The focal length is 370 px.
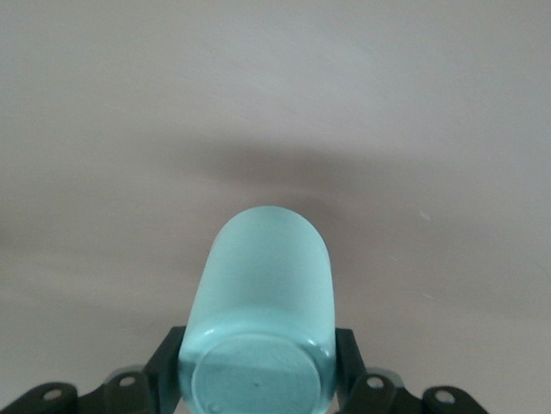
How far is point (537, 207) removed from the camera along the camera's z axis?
1.042ft

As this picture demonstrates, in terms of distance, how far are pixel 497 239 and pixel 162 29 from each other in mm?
341

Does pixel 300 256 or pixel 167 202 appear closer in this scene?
pixel 300 256

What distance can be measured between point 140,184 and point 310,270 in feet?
0.733

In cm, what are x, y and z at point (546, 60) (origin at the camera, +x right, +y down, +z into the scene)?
(21.8, -11.8, 28.9)

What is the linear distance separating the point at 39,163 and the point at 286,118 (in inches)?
8.82

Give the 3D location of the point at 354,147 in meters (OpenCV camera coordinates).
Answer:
(0.068, -0.051, 0.315)

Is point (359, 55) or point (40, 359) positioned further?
point (40, 359)

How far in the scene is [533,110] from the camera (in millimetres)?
298

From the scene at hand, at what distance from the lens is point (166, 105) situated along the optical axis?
316mm

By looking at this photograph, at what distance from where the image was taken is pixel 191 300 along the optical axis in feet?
1.181

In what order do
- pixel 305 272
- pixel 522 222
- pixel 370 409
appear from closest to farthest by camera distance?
pixel 370 409, pixel 305 272, pixel 522 222

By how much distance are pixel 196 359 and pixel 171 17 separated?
0.272 meters

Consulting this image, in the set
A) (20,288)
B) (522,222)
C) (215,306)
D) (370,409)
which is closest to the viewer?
(370,409)

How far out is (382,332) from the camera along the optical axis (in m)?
0.356

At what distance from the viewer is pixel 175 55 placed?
30.5 centimetres

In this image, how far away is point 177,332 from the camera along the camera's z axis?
14.9cm

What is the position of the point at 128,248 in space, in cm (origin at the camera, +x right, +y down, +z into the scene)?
(-13.8, 3.9, 35.0)

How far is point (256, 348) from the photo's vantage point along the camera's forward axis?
126 millimetres

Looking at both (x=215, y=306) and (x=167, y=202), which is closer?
(x=215, y=306)

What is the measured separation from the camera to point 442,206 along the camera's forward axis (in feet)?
1.057

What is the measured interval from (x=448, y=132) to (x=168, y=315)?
30.9 centimetres

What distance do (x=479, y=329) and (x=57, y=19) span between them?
0.465 m
